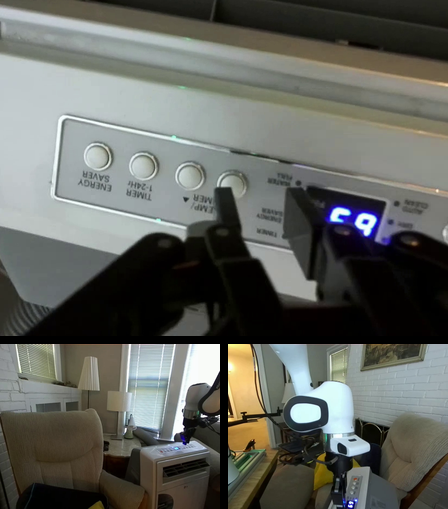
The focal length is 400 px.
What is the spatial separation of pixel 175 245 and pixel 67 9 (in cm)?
16.5

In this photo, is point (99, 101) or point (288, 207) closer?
point (288, 207)

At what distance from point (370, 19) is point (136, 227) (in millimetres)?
183

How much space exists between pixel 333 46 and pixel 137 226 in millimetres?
146

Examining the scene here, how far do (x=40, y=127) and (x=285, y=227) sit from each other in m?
0.140

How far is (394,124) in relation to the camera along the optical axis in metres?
0.201

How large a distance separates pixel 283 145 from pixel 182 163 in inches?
2.07

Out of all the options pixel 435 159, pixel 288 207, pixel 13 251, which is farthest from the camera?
pixel 13 251

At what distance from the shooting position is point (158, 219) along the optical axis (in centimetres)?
21.8

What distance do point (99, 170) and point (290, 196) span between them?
0.105 meters

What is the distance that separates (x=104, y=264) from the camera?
26.5 cm

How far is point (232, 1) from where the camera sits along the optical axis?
9.67 inches

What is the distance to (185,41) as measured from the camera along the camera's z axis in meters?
0.204

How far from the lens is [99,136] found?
21.0cm

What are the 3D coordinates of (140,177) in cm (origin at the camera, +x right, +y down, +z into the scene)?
(-4.5, 0.5, 21.2)

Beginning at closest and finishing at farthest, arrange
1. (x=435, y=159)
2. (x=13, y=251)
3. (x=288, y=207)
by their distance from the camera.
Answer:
(x=288, y=207)
(x=435, y=159)
(x=13, y=251)

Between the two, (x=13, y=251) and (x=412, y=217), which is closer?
(x=412, y=217)

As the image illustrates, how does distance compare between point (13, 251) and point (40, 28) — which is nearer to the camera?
point (40, 28)

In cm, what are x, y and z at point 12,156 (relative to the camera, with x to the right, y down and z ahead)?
(-12.0, -0.6, 21.7)

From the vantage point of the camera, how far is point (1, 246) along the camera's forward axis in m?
0.275

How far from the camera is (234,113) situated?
0.203 meters

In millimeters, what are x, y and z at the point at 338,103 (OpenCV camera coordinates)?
(58, -33, 209)

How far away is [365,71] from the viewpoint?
0.203 m
